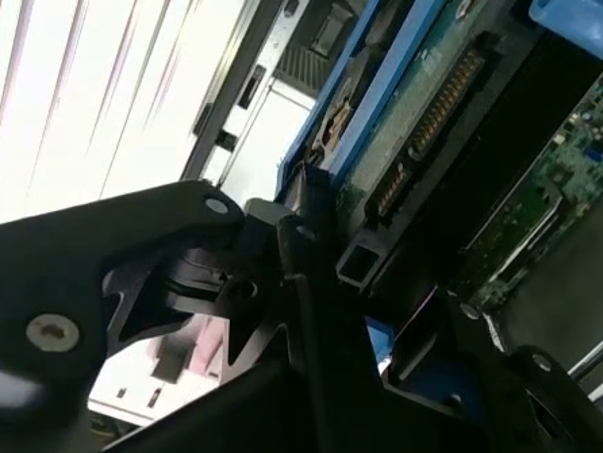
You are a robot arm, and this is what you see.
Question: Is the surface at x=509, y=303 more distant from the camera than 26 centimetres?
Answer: Yes

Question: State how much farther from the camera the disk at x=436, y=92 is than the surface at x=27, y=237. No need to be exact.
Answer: The depth of the disk at x=436, y=92 exceeds that of the surface at x=27, y=237 by 3 centimetres.

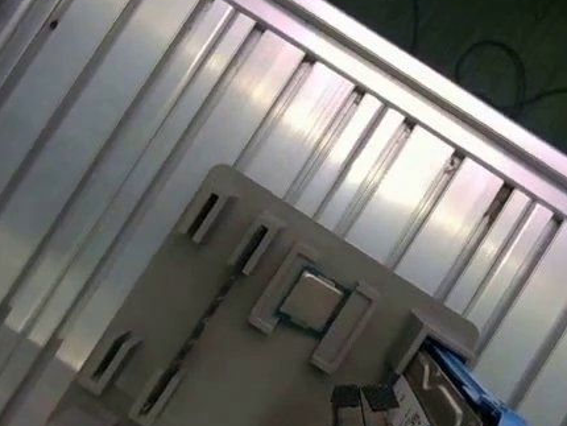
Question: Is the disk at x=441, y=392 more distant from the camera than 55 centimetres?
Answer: No

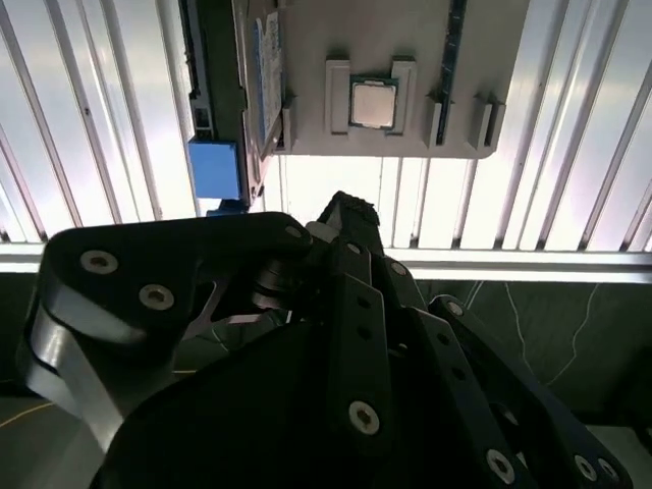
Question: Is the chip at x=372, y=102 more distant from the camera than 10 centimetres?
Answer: Yes

